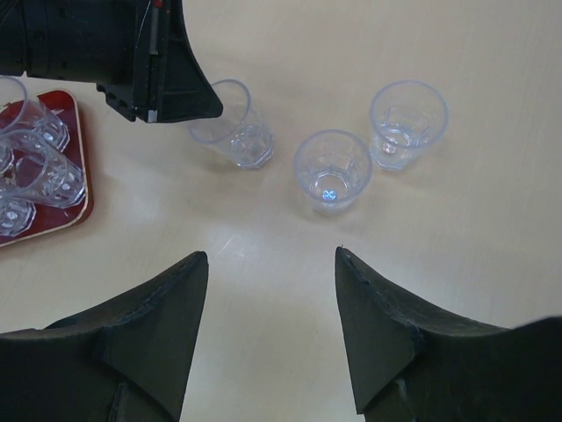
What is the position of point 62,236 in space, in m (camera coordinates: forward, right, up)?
(0.361, -0.231, -0.024)

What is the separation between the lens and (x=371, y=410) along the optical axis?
0.092 metres

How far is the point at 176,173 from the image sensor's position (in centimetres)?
36.8

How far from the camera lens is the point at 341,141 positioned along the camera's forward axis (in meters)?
0.311

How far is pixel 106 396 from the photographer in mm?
66

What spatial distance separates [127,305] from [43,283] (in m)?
0.336

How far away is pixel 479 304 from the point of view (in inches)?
12.03

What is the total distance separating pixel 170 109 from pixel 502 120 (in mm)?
321

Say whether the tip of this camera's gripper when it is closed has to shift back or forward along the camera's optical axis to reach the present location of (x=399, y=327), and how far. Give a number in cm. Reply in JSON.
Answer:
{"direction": "back", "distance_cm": 8.0}

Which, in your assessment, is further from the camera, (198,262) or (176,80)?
(176,80)

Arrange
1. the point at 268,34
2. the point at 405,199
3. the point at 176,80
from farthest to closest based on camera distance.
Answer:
the point at 268,34 → the point at 405,199 → the point at 176,80

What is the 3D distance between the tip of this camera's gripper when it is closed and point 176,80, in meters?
0.176

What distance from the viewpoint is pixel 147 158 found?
375mm

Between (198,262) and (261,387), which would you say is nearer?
(198,262)

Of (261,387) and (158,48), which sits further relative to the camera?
(261,387)

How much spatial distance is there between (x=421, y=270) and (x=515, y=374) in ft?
0.979

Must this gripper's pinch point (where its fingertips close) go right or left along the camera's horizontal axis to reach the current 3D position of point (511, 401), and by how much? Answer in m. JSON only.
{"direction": "right", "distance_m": 0.032}

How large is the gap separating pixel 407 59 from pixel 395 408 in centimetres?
38.6

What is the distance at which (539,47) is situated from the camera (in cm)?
36.6

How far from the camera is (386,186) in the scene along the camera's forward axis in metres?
0.342

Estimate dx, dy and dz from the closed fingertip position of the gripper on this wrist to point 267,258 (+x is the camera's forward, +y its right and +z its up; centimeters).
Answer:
(18.6, -1.0, -2.4)

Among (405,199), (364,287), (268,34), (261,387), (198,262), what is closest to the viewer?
(364,287)

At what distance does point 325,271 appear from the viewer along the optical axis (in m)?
0.327

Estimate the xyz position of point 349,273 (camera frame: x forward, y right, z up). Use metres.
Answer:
(0.117, 0.023, -0.020)

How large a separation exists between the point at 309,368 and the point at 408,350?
10.52 inches

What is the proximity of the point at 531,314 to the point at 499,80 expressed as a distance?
236 millimetres

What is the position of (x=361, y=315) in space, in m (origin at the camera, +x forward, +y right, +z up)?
(0.100, 0.023, -0.029)
